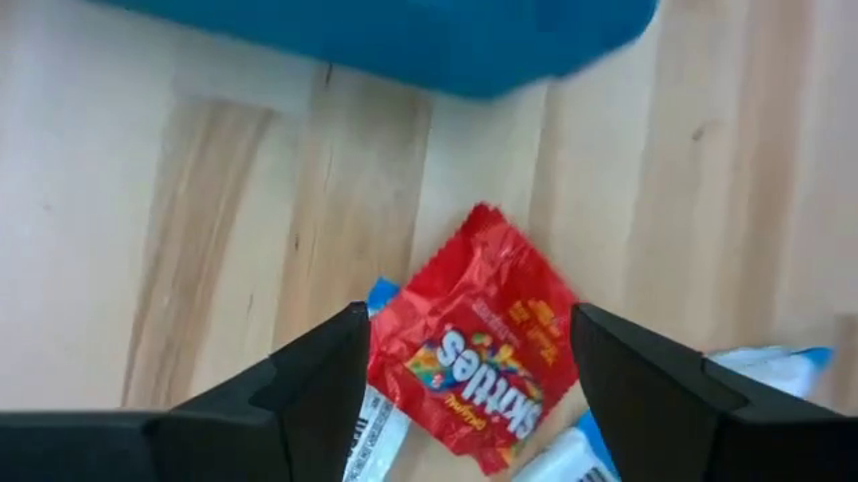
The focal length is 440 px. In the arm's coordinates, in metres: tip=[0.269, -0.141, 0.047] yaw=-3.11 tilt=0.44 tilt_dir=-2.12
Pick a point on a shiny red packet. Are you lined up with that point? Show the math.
Shiny red packet: pixel (477, 340)
Going straight down, the gripper lands at: (439, 304)
Offset right in the image ≈ 0.014 m
Offset up in the image ≈ -0.012 m
Image right, in the arm's axes = (cos(yaw), sin(yaw)) = (cos(-3.11), sin(-3.11)) = (-1.000, -0.032)
Image up, in the arm's axes = (-sin(yaw), cos(yaw)) = (0.032, -1.000)
Move = offset right · image right + offset up · image up = 0.014 · (-1.000, -0.032) + (-0.012) · (0.032, -1.000) = (-0.014, 0.012) m
New position = tip + move = (0.269, -0.141) + (-0.014, 0.012) = (0.255, -0.129) m
Distance to move = √((-0.014)² + 0.012²) = 0.018 m
Lined up (within 0.02 m)? 0.018 < 0.02, so yes
